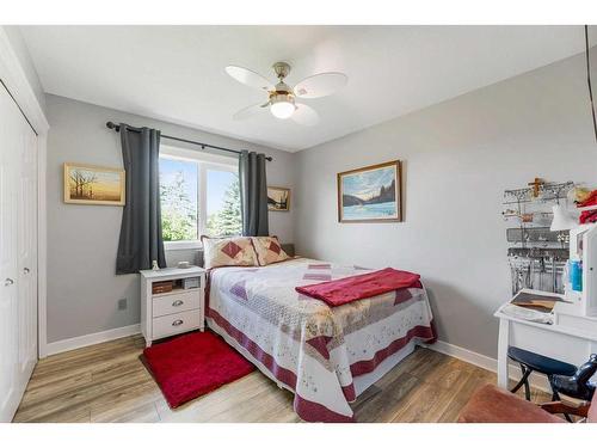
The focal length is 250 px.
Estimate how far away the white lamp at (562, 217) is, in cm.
147.2
